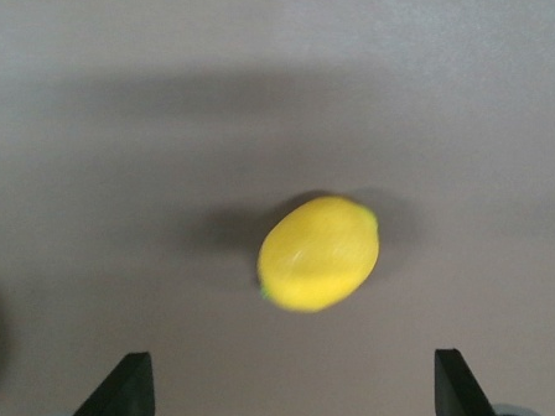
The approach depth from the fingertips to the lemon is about 12.6 centimetres.
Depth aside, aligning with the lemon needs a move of 0.8 centimetres to the right and 0.2 centimetres up.
